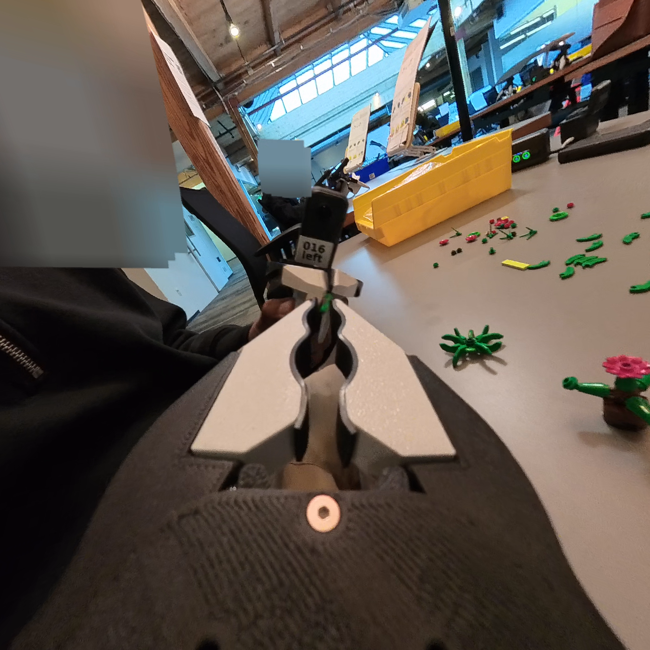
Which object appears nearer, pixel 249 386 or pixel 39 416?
pixel 249 386

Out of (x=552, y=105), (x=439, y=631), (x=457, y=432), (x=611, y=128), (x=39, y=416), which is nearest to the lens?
(x=439, y=631)

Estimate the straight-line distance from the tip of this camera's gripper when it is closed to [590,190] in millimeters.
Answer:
468

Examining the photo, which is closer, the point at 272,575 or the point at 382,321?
the point at 272,575

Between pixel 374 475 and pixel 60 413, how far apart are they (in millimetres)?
215

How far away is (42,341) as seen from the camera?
0.19m

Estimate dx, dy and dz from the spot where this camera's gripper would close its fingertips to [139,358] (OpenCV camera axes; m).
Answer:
(-0.169, 0.045, 0.096)

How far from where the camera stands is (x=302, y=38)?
4.86 m

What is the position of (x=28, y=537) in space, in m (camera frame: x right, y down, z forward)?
(-0.158, 0.114, 0.146)

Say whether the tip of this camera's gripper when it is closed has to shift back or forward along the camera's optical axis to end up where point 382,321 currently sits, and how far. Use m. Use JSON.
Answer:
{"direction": "forward", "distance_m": 0.177}

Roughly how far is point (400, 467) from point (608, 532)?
0.395 ft

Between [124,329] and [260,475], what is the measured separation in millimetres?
245

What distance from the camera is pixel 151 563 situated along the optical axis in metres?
0.04

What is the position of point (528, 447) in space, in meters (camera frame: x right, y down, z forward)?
(0.111, 0.067, 0.148)

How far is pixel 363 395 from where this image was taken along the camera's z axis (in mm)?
78

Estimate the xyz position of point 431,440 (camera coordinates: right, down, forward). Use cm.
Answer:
(2.6, 2.8, 6.7)

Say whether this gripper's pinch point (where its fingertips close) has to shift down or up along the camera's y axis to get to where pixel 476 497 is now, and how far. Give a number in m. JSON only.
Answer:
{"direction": "down", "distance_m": 0.050}

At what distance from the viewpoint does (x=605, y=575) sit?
0.10 metres

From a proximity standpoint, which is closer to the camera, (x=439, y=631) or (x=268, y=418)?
(x=439, y=631)

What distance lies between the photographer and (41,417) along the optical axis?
0.554ft

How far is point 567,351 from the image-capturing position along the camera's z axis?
187mm

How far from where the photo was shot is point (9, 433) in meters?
0.15

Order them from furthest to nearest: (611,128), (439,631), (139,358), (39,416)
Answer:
(611,128)
(139,358)
(39,416)
(439,631)

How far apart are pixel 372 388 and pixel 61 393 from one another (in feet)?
0.74

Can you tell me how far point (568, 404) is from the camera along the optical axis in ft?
0.52

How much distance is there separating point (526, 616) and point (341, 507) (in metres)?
0.03

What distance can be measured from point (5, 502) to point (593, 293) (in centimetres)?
41.1
